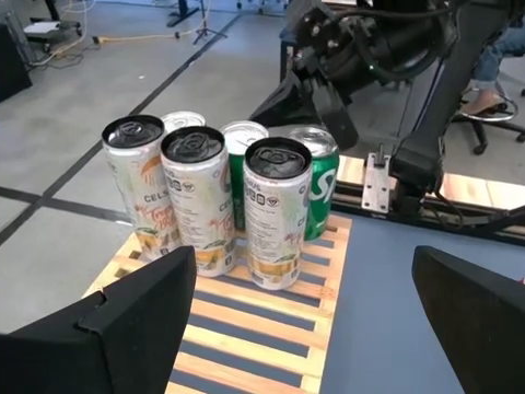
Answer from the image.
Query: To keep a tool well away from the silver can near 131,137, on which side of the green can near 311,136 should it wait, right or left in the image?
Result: Right
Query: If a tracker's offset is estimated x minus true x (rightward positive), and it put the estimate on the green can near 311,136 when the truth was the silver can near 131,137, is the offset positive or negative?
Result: Positive
